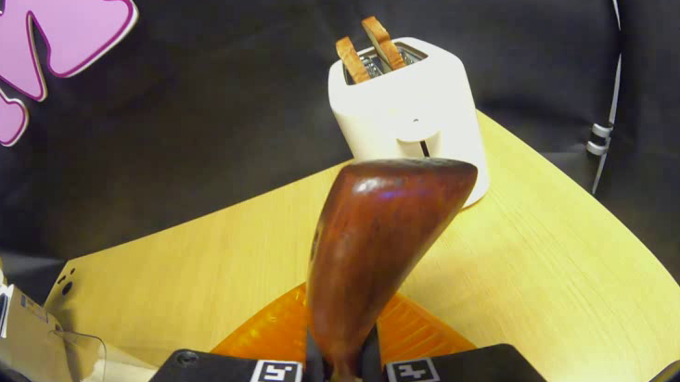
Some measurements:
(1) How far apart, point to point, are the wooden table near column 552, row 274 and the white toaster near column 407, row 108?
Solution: 19.4 centimetres
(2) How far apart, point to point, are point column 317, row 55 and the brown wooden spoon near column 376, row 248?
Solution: 32.6 centimetres
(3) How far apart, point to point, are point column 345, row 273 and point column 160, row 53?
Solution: 33.0 centimetres
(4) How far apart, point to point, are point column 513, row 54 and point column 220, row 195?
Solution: 50.4 centimetres
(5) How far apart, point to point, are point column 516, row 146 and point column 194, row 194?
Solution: 46.5 centimetres
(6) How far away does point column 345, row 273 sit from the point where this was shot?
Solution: 7.5 centimetres
